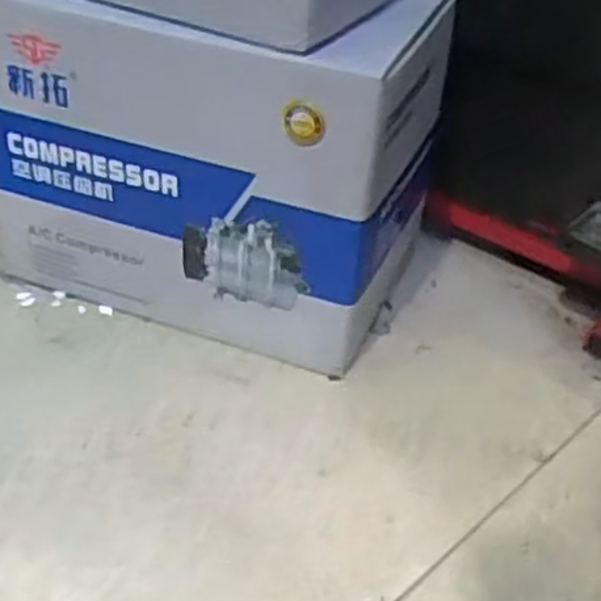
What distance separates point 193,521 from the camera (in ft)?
1.642

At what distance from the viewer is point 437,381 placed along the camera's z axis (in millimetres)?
617

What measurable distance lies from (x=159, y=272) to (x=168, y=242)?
2.8 cm

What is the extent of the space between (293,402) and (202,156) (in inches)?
6.66

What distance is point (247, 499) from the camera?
20.27 inches

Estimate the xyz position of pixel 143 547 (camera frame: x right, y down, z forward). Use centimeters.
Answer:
(-8.5, 13.3, 48.5)

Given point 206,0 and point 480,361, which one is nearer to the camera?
point 206,0

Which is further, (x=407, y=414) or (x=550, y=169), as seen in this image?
(x=550, y=169)

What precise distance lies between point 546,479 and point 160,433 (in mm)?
237

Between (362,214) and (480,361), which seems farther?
(480,361)

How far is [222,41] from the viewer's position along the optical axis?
1.645 ft

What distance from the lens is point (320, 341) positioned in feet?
1.941

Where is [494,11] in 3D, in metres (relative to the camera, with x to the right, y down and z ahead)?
(0.144, -0.216, 0.656)

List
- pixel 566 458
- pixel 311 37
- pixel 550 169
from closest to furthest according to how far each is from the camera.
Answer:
pixel 311 37 → pixel 566 458 → pixel 550 169

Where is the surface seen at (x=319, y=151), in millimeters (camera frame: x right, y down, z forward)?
(11, -87, 518)

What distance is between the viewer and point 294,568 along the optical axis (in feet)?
1.571

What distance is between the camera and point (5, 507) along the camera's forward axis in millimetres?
500

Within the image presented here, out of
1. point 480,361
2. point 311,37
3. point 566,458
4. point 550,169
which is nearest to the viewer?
point 311,37

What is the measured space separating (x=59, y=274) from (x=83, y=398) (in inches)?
4.61

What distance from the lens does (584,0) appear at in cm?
65.5

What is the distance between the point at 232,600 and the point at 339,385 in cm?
17.9

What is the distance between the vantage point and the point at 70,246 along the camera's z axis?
2.059ft

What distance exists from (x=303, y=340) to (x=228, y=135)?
0.151m
